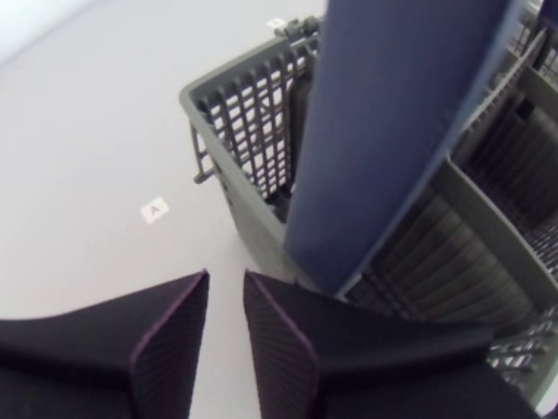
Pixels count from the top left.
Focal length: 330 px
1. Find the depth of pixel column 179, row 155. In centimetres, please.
Approximately 23.9 cm.
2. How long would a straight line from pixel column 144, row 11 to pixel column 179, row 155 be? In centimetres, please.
Approximately 25.3 cm.
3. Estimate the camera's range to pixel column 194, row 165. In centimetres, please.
Approximately 23.4 cm.
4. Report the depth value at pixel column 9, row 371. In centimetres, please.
Approximately 3.2 cm.
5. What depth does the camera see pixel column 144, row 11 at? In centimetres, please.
Approximately 34.4 cm.
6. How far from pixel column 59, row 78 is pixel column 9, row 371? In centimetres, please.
Approximately 37.3 cm.
